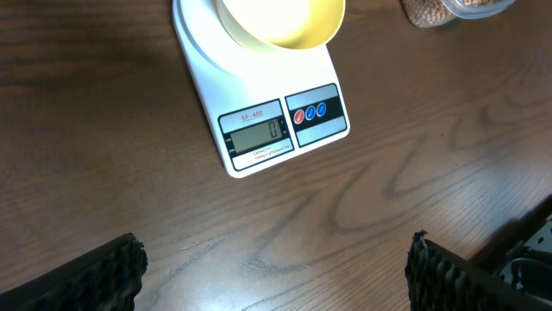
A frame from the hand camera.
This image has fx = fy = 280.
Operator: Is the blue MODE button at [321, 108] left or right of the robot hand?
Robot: right
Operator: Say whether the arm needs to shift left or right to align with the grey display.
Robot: left
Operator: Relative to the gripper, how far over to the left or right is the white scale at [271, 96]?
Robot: 0.7 cm to the left
